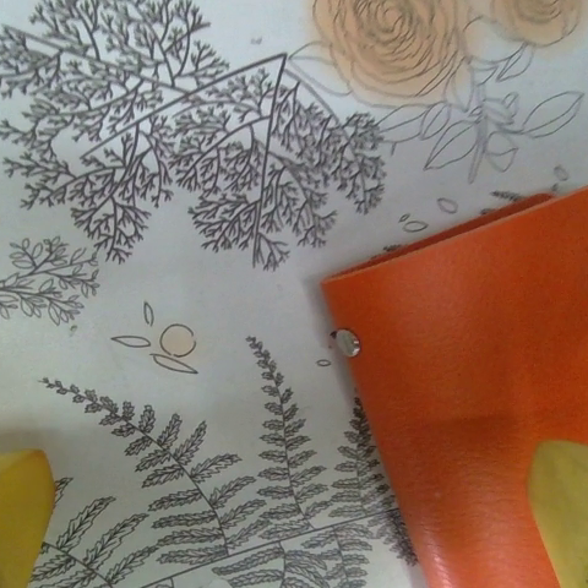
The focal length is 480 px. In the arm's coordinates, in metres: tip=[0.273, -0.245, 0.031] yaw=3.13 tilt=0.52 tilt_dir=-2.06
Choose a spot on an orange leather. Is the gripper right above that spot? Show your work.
Orange leather: at (505, 330)
Spot straight below the gripper: (270, 445)
Gap right in the image ≈ 0.046 m
Gap up in the image ≈ 0.027 m
Image right, in the arm's axes = (cos(yaw), sin(yaw)) = (cos(3.13), sin(3.13)) = (-1.000, 0.012)
Image up, in the arm's axes = (-sin(yaw), cos(yaw)) = (-0.012, -1.000)
Move = gap right × image right + gap up × image up = 0.046 × (-1.000, 0.012) + 0.027 × (-0.012, -1.000) = (-0.046, -0.026) m
New position = tip + move = (0.273, -0.245) + (-0.046, -0.026) = (0.227, -0.271) m
Distance to move = √((-0.046)² + (-0.026)²) = 0.053 m
Lined up (within 0.02 m)? 0.053 ≥ 0.02, so no
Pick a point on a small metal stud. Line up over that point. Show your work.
Small metal stud: at (347, 342)
Spot straight below the gripper: (270, 445)
Gap right in the image ≈ 0.016 m
Gap up in the image ≈ 0.024 m
Image right, in the arm's axes = (cos(yaw), sin(yaw)) = (cos(3.13), sin(3.13)) = (-1.000, 0.012)
Image up, in the arm's axes = (-sin(yaw), cos(yaw)) = (-0.012, -1.000)
Move = gap right × image right + gap up × image up = 0.016 × (-1.000, 0.012) + 0.024 × (-0.012, -1.000) = (-0.016, -0.024) m
New position = tip + move = (0.273, -0.245) + (-0.016, -0.024) = (0.257, -0.269) m
Distance to move = √((-0.016)² + (-0.024)²) = 0.029 m
Lined up before moving (within 0.02 m)? 0.029 ≥ 0.02, so no
